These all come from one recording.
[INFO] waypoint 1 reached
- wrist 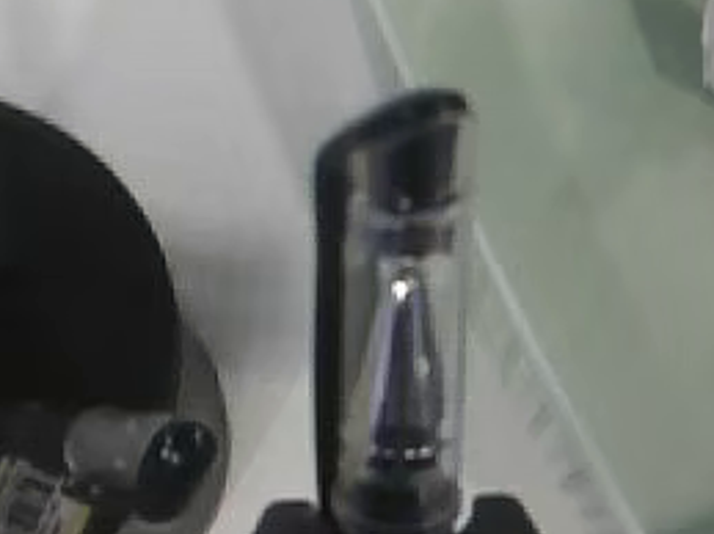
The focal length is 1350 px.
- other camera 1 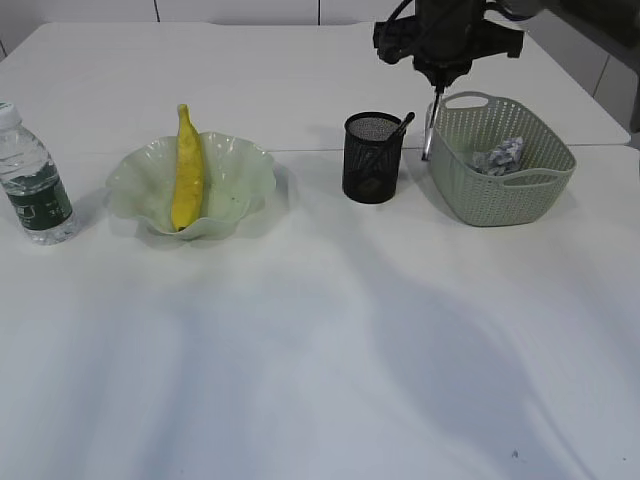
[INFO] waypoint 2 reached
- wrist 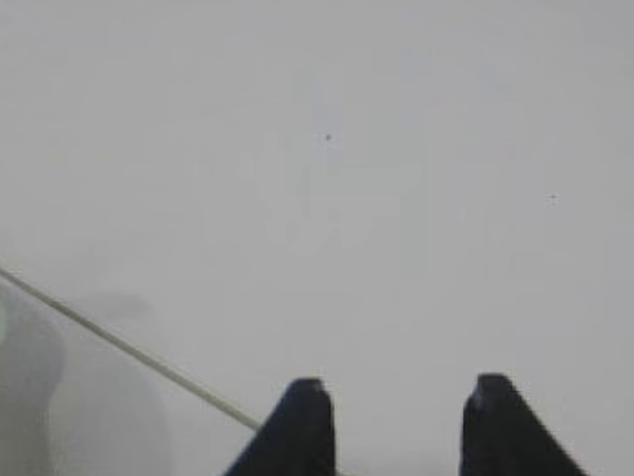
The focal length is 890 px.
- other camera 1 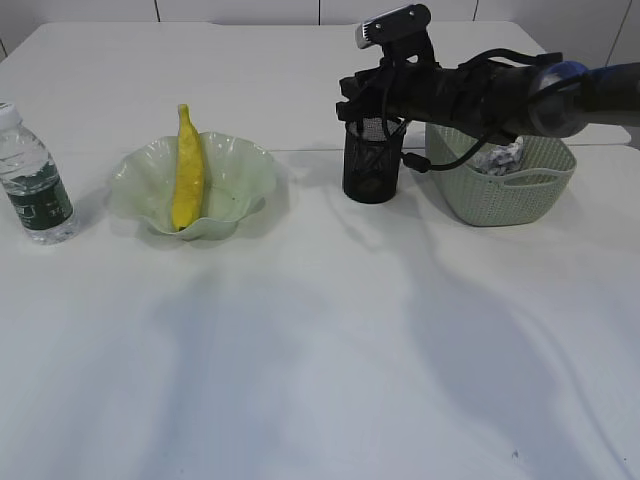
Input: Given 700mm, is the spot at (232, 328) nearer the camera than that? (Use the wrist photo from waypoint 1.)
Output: Yes.
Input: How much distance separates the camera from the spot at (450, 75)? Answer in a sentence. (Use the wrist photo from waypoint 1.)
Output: It's 304mm away.
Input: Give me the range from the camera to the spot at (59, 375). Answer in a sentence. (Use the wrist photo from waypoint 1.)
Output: I'd say 286mm.
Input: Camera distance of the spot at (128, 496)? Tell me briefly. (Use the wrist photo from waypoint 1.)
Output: Looks like 165mm.
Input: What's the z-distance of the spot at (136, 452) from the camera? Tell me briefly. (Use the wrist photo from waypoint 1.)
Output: Maybe 161mm.
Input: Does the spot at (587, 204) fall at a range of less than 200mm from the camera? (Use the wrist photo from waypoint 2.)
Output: No.
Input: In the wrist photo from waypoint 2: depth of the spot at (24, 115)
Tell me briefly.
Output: Roughly 464mm from the viewpoint.
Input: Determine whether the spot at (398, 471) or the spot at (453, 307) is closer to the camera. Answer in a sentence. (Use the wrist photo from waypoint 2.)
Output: The spot at (398, 471) is closest.
